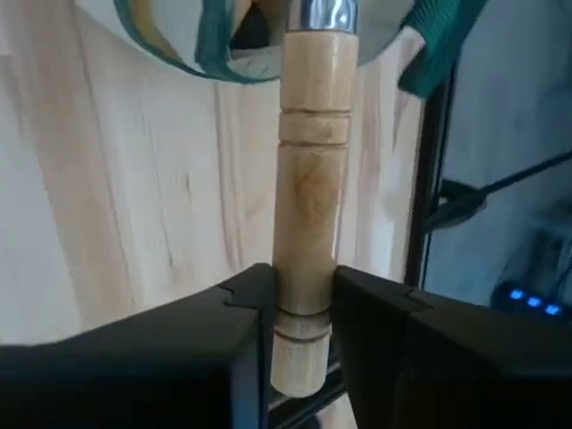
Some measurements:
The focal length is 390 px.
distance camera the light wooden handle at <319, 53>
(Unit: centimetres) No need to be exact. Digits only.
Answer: 7
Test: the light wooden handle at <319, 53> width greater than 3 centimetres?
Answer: No
